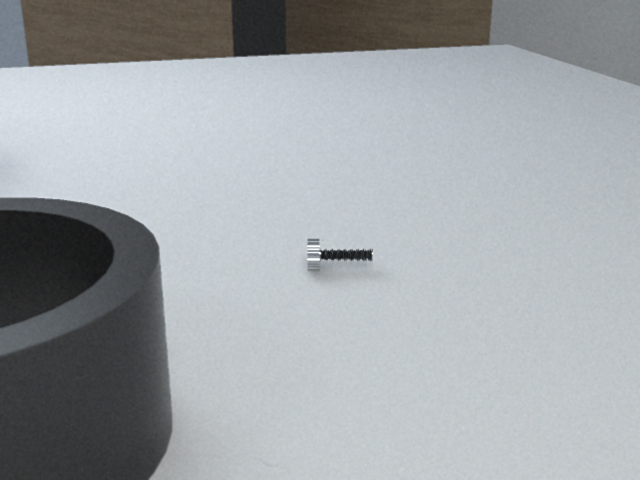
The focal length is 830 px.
depth of the bolt at (333,255): 12 in
depth of the surface at (631,319): 11 in
depth of the surface at (305,304): 11 in
